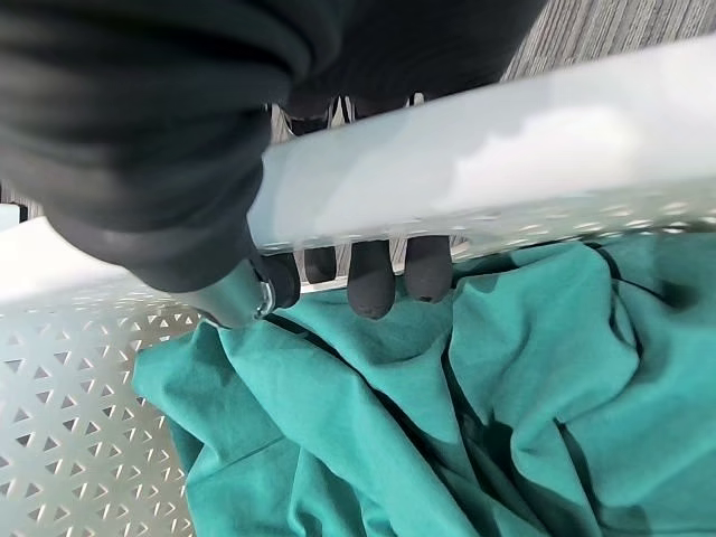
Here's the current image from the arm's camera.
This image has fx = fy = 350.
Input: How far from the camera would you say pixel (531,224) is? Tell me briefly.
Output: Roughly 8.9 cm from the viewpoint.
Input: how far pixel (531,224) from pixel (31,501)
Tell me briefly.
Output: Just about 20.1 cm.
Input: distance from camera to pixel (260,389)? Tell me briefly.
Output: Depth: 14.2 cm.
